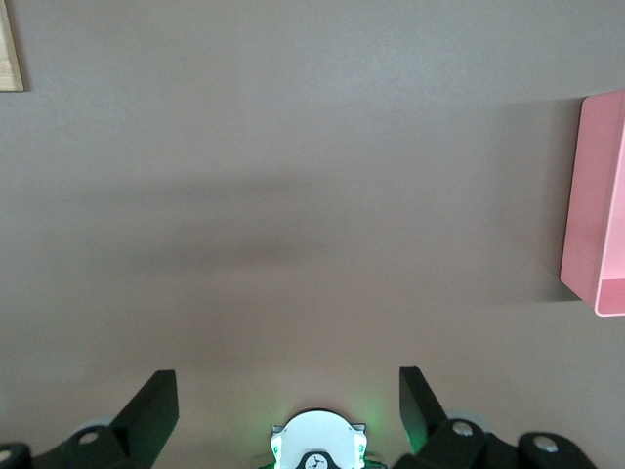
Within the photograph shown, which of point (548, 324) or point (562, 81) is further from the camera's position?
point (548, 324)

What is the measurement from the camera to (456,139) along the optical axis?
57.8 centimetres

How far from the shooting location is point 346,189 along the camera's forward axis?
60.3cm

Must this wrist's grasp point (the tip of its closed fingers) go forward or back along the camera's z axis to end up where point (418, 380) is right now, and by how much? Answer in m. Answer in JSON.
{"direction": "back", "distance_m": 0.031}

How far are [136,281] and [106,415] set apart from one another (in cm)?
30.6

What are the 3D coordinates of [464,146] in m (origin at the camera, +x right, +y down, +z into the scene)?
(0.231, -0.139, 0.581)

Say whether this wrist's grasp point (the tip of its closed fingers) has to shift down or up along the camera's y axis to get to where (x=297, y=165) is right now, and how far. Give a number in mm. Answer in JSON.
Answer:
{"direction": "up", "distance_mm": 170}

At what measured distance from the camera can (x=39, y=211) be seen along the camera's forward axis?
62.0 cm

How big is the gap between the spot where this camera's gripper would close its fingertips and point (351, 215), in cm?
46.7

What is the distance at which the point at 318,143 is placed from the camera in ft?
1.911

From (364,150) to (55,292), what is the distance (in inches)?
23.23

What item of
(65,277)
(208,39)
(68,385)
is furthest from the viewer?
(68,385)

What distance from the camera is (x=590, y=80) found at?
0.550 m

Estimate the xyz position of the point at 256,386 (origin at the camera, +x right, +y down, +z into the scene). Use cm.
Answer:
(-11.1, 28.6, 71.7)

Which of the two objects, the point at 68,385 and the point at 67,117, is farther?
the point at 68,385

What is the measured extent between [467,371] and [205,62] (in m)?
0.692

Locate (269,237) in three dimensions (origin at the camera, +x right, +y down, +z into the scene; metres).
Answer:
(-0.076, 0.003, 0.629)

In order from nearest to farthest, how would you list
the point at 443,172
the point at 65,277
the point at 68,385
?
the point at 443,172, the point at 65,277, the point at 68,385

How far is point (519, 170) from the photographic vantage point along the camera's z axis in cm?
59.1

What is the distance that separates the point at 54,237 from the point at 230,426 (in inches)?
18.84

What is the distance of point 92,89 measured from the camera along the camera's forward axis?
1.846 ft

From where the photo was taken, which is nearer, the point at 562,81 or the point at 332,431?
the point at 562,81

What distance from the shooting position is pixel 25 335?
2.261ft

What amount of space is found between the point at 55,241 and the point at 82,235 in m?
0.051

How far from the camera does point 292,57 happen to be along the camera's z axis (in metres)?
0.547

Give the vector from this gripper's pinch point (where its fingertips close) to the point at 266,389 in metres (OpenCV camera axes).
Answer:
(-0.082, 0.233, 0.555)

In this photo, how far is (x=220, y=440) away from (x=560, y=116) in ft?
2.753
